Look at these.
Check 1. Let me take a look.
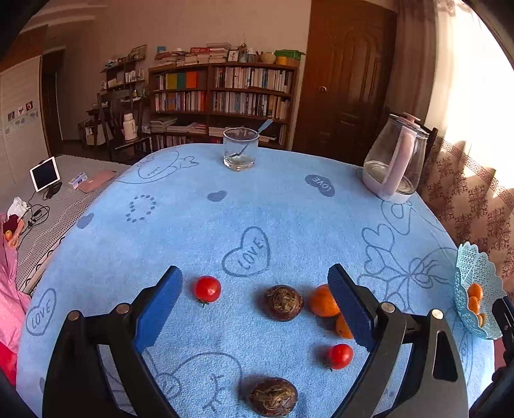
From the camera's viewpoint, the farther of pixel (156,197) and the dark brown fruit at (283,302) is pixel (156,197).
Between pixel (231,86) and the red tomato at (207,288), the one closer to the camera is the red tomato at (207,288).
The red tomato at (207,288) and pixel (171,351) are 0.08 meters apart.
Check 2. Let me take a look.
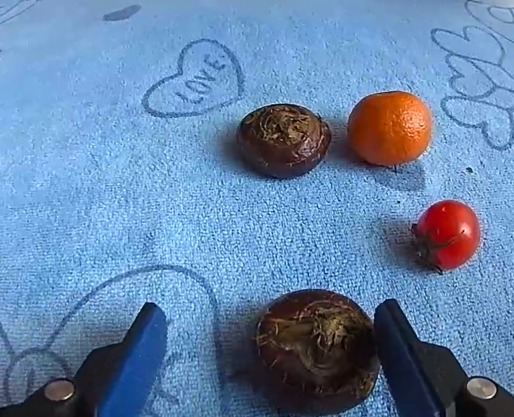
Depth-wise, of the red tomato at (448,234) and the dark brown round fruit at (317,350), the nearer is the dark brown round fruit.
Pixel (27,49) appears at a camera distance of 0.26 meters.
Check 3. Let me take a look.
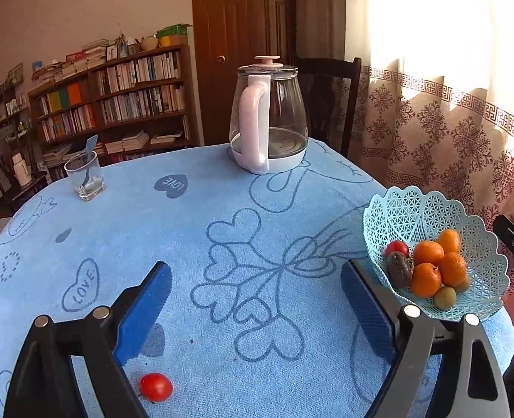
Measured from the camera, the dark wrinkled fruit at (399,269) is 0.20 meters away.
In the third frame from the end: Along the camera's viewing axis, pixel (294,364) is 0.14 meters out.
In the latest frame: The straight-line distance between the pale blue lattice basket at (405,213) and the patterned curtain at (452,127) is 0.54 meters.
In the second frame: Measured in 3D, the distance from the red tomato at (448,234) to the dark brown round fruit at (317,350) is 0.07 meters.
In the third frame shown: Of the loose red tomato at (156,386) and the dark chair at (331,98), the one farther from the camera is the dark chair.
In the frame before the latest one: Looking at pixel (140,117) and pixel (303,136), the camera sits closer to pixel (303,136).
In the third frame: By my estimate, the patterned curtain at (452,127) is 0.53 meters from the camera.
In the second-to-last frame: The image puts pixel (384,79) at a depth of 0.24 meters.
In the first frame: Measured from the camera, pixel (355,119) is 1.62 meters away.
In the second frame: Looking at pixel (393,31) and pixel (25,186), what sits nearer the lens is pixel (25,186).
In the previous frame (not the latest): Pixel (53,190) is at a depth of 0.17 meters.
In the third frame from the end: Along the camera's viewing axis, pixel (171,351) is 0.14 meters out.
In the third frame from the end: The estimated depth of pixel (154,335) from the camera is 0.07 meters.
